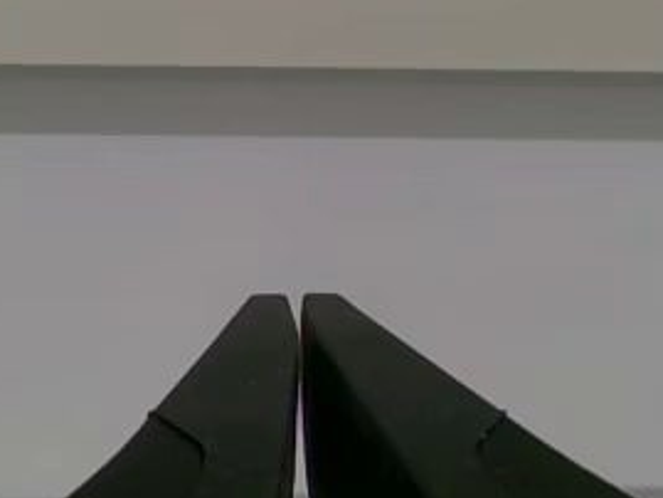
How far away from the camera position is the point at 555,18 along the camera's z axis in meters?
0.438

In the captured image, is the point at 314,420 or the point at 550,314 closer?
the point at 314,420

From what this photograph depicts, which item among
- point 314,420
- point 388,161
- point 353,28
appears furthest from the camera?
point 388,161

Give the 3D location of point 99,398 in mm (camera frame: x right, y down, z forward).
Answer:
(-126, 81, 518)

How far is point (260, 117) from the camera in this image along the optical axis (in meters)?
0.472

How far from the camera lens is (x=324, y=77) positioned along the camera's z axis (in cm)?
47.0

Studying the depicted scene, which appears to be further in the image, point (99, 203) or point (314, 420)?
point (99, 203)

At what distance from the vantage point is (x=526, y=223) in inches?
20.48

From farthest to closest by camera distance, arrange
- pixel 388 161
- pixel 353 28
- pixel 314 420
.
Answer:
pixel 388 161 → pixel 353 28 → pixel 314 420

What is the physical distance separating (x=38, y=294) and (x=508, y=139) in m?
0.253

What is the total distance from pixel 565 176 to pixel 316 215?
0.424ft

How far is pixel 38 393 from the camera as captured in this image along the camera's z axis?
1.676 feet

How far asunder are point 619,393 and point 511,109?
18.4 centimetres

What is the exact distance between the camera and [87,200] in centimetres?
47.3

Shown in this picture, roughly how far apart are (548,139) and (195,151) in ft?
0.584

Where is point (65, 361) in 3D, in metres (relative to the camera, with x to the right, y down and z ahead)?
(-0.142, 0.060, 0.506)

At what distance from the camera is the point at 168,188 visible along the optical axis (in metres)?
0.478

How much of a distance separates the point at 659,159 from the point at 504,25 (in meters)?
0.134

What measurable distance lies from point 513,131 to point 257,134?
5.09 inches

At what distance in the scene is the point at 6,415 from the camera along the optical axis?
0.513 meters

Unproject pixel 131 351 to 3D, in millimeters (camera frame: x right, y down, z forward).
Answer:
(-106, 54, 510)

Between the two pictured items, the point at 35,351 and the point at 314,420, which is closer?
the point at 314,420

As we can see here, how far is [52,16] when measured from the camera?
397 millimetres
